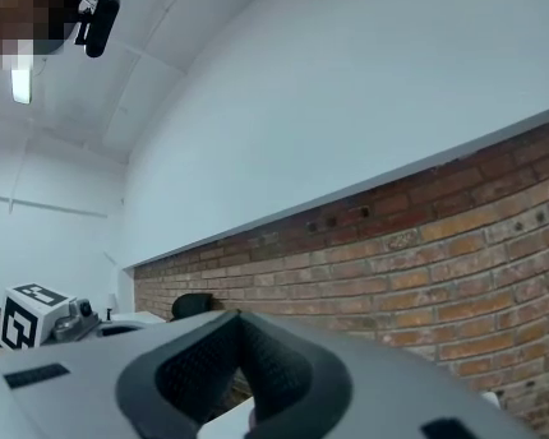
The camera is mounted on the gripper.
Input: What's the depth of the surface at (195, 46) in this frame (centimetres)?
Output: 118.3 cm
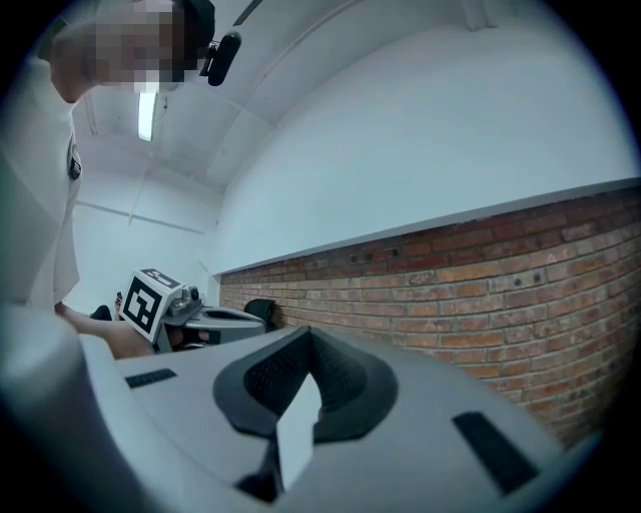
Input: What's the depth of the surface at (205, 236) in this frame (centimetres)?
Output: 201.6 cm
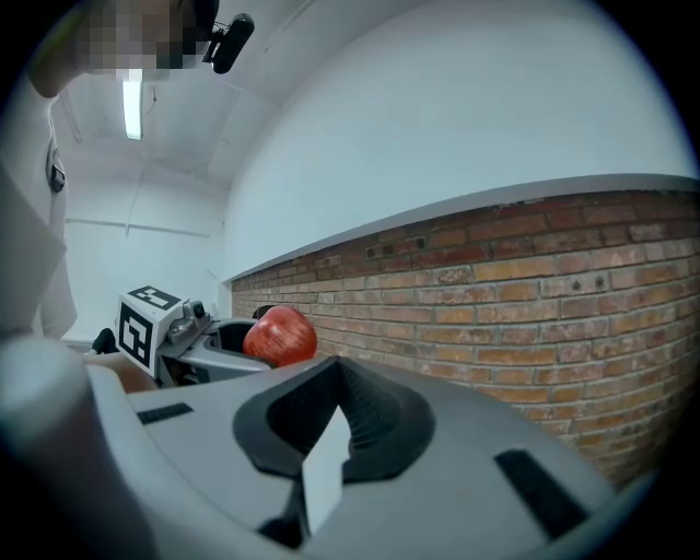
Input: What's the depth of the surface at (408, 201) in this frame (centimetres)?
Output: 38.3 cm
